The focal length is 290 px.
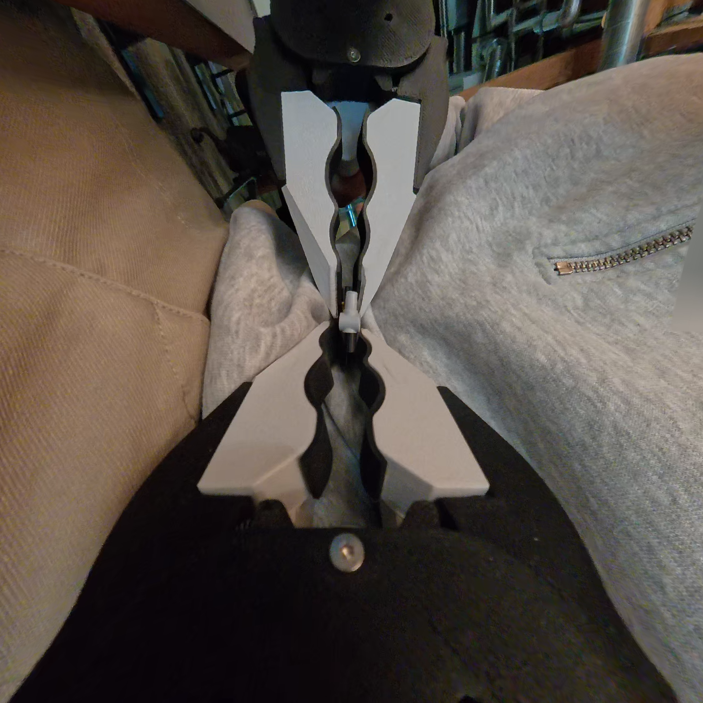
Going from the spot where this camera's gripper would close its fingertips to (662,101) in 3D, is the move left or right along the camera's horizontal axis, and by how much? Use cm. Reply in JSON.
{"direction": "right", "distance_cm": 15.9}

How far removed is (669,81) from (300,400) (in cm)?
24.7

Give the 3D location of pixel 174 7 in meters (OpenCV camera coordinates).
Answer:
(-0.083, -0.162, 0.138)

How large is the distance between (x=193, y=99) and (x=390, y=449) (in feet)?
8.539

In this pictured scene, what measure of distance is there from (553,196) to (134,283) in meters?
0.207

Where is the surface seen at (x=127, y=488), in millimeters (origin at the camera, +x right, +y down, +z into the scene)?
(-53, 32, 69)

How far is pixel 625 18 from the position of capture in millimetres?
1769

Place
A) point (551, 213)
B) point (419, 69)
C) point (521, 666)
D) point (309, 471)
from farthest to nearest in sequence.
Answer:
point (551, 213) > point (419, 69) > point (309, 471) > point (521, 666)

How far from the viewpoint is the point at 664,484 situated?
86mm

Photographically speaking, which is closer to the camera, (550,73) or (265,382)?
(265,382)

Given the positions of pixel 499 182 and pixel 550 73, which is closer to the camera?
pixel 499 182

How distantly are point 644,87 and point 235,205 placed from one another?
2.274 meters

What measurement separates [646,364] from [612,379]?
0.057ft

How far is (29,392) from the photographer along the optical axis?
0.063m

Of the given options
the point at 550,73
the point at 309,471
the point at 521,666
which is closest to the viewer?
the point at 521,666

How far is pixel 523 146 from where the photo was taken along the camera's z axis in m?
0.180

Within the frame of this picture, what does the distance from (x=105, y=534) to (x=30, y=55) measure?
0.160 m

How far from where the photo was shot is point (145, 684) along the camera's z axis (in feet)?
0.123

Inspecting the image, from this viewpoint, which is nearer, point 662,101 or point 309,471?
point 309,471

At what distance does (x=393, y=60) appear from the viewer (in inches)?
5.17

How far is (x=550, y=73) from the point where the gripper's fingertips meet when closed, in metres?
3.314

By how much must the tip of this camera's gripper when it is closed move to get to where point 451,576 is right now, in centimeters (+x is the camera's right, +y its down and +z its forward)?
(1.6, 5.1, -10.5)

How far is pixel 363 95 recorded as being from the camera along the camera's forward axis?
0.145 m

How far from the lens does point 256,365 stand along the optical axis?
0.101m

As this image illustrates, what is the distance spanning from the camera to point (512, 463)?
6.9cm

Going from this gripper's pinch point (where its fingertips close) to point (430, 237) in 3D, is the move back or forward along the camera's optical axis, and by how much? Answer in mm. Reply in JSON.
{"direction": "forward", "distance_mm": 21}

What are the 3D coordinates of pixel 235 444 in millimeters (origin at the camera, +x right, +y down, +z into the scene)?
(-29, 23, 73)
